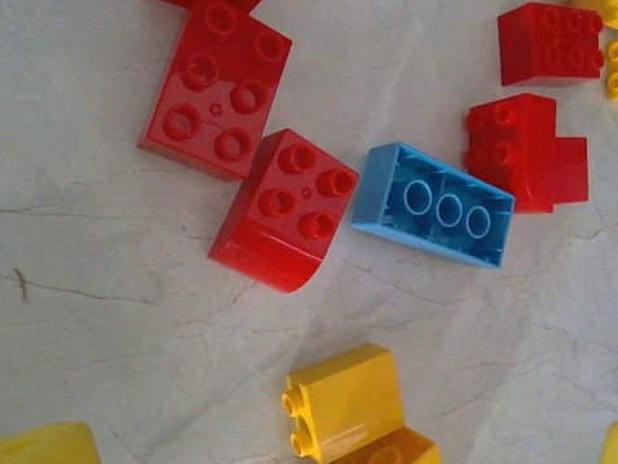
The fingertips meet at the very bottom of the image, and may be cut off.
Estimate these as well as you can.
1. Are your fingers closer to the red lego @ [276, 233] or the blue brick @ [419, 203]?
red lego
